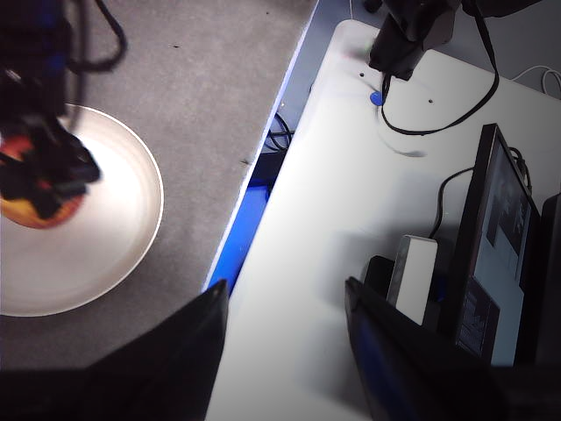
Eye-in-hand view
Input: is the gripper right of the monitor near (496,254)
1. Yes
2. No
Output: 2. No
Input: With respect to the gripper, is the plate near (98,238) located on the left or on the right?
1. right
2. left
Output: 2. left
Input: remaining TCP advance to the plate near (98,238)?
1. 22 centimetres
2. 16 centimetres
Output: 1. 22 centimetres
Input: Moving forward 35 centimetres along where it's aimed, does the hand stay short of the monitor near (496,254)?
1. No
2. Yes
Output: 1. No
